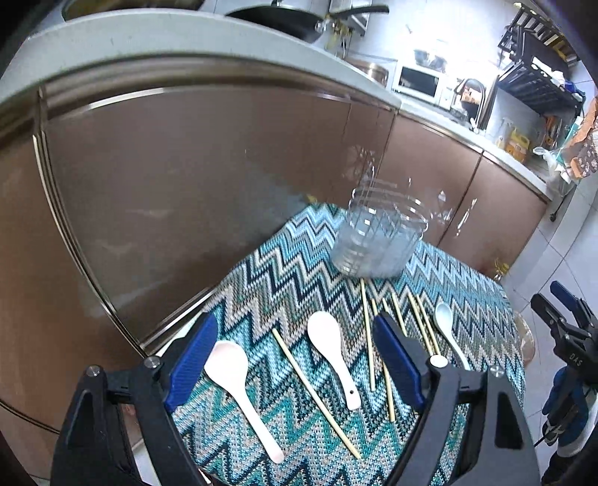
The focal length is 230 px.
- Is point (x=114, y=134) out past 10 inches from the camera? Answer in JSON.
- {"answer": false}
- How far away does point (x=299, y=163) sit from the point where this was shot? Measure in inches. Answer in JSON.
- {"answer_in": 16.0}
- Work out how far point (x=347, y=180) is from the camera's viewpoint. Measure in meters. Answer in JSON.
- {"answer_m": 0.703}
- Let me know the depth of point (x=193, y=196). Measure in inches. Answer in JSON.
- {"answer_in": 9.6}
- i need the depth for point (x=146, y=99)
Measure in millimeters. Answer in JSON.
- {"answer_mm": 131}
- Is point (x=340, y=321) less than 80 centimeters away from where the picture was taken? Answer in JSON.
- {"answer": true}
